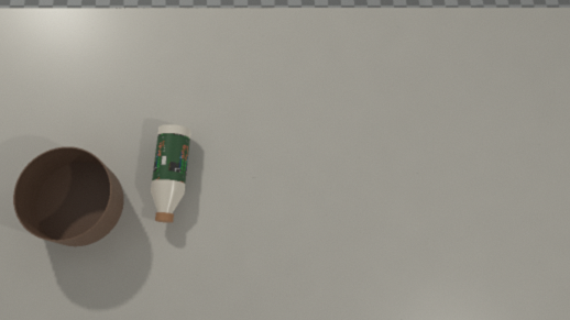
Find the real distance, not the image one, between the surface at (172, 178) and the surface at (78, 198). 175 millimetres
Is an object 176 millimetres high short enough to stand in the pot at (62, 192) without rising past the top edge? nope
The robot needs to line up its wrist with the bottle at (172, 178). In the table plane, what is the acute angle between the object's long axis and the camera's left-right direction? 87 degrees
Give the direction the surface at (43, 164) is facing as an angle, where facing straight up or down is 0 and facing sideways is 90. 90 degrees
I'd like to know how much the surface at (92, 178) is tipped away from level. 0 degrees
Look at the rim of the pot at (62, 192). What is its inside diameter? 145 millimetres
